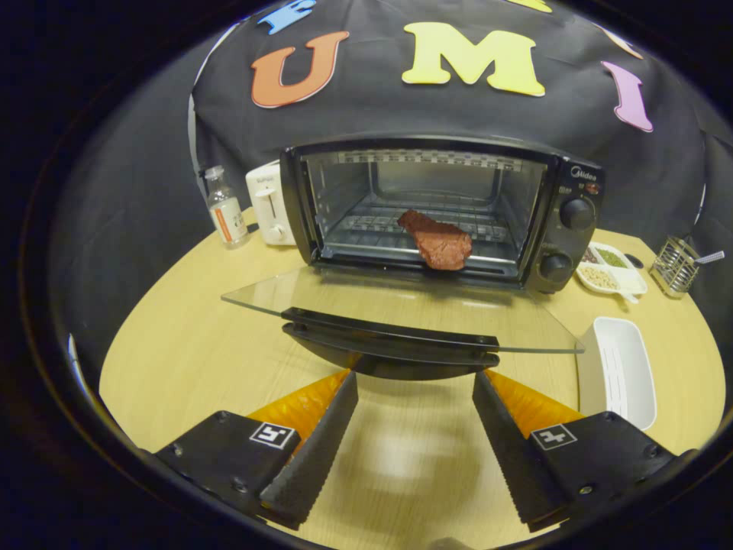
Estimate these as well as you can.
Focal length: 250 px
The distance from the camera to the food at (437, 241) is 265 mm.
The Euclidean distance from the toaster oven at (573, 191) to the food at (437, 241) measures 163 mm.
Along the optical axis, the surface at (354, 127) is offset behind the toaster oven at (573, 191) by 360 mm.
